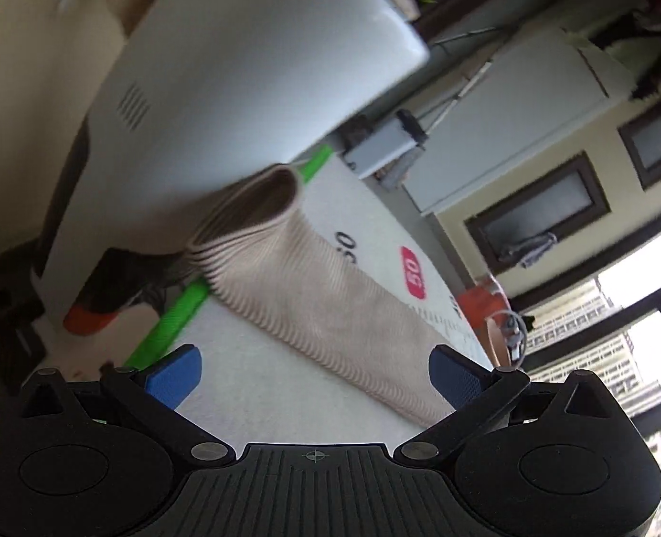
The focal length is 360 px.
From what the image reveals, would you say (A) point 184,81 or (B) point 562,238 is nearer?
(A) point 184,81

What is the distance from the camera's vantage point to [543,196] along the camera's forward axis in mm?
1933

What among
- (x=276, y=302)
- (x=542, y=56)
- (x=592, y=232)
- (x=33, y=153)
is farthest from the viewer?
(x=592, y=232)

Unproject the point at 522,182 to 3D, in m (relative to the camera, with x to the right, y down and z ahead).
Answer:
(1.204, -0.528, 1.960)

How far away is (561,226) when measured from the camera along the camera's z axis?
76.45 inches

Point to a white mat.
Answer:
(265, 376)

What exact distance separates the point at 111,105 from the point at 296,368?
0.193 meters

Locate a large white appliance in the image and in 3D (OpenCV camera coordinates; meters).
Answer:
(241,65), at (-0.040, -0.093, 0.142)

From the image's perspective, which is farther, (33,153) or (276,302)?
(33,153)

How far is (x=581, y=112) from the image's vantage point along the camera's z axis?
5.228 feet

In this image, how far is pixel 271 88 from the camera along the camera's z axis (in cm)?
14.9

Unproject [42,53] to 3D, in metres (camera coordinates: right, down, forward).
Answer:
(-0.242, -0.183, 0.184)

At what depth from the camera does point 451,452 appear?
62mm

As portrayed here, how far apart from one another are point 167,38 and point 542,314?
2.366m

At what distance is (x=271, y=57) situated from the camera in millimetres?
138

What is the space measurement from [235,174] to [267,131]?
3.2 centimetres

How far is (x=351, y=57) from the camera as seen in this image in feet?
0.456

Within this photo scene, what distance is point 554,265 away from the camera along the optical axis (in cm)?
203.9

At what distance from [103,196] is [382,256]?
0.761 ft
